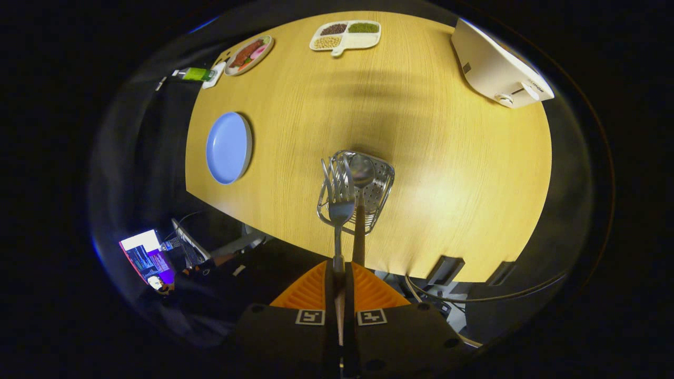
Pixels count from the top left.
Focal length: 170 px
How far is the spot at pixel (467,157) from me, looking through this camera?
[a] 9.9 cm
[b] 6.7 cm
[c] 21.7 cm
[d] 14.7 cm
c
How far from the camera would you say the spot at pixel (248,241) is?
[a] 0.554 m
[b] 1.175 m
b
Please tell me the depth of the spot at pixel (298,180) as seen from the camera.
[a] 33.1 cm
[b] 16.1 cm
a
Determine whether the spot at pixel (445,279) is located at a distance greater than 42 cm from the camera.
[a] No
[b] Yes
a
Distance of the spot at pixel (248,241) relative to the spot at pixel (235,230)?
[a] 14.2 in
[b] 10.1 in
b
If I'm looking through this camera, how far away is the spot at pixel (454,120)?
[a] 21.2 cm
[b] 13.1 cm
a
